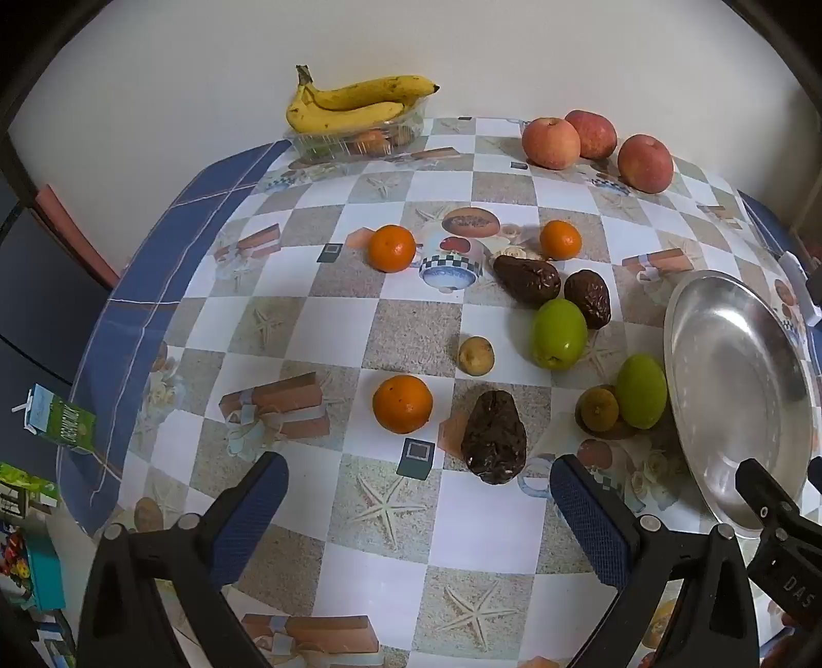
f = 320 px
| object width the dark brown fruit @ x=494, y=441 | 3.4 cm |
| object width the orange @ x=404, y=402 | 3.4 cm |
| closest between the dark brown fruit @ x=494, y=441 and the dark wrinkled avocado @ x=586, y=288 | the dark brown fruit |
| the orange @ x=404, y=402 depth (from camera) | 17.3 cm |
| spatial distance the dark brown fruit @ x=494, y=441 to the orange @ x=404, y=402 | 5.4 cm |
